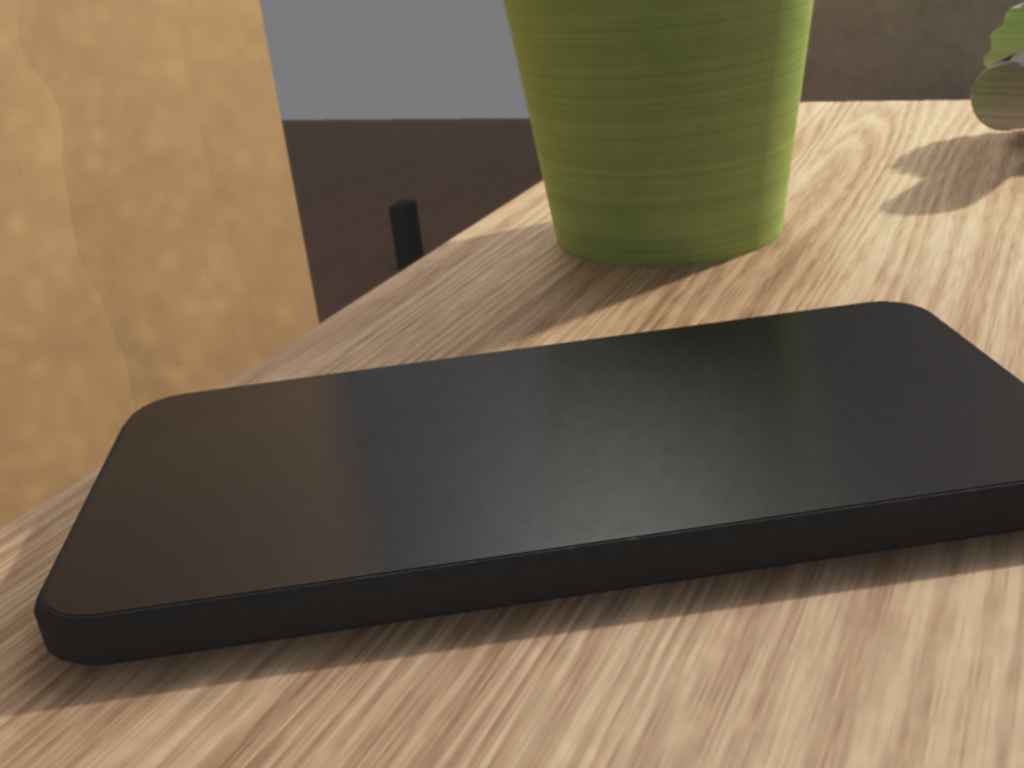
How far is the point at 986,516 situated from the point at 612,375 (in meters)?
0.07

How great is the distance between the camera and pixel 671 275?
10.75 inches

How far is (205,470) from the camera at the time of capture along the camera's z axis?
18.4cm

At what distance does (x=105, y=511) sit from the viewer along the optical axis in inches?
6.87

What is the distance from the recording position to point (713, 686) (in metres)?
0.14

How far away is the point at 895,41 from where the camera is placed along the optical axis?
0.71 m

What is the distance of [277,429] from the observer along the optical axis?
0.642 ft

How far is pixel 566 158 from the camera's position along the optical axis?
276 mm

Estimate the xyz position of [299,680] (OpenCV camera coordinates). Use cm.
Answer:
(-2.8, 3.9, 14.4)

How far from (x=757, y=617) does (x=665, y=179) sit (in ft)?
0.47

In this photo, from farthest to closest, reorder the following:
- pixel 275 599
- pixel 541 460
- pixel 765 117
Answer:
pixel 765 117 > pixel 541 460 > pixel 275 599

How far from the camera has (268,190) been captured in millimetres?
575

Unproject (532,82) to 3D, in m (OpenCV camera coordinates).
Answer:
(0.005, -0.076, 0.275)

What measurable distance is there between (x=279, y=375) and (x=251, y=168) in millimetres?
349

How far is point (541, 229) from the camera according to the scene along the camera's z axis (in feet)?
1.05

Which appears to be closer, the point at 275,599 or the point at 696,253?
the point at 275,599

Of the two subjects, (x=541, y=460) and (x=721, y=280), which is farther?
(x=721, y=280)

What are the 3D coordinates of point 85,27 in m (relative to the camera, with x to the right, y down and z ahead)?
(-0.178, -0.149, 0.459)

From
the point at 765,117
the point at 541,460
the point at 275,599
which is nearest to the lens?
the point at 275,599

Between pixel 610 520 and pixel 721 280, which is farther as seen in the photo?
pixel 721 280

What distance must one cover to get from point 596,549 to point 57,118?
15.05 inches

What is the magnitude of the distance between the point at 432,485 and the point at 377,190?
4176 mm

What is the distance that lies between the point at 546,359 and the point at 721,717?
9.5 cm
